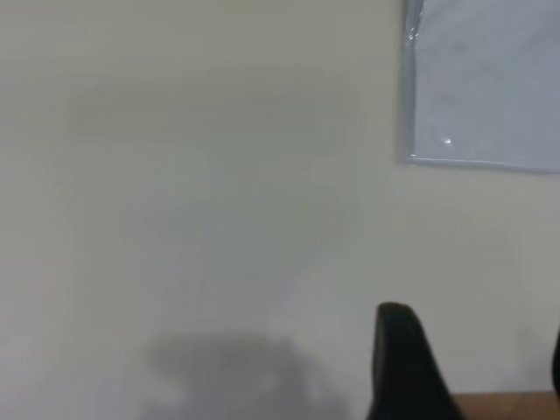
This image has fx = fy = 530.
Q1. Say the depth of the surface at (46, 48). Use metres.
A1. Approximately 0.511 metres

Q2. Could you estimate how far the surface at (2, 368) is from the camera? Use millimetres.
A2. Approximately 439 millimetres

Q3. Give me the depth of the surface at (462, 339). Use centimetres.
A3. Approximately 47.5 centimetres

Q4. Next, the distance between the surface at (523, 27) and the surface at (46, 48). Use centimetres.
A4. Approximately 47.6 centimetres

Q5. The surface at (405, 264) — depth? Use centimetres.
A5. Approximately 48.8 centimetres

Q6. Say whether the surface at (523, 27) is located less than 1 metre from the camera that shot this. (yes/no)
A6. Yes

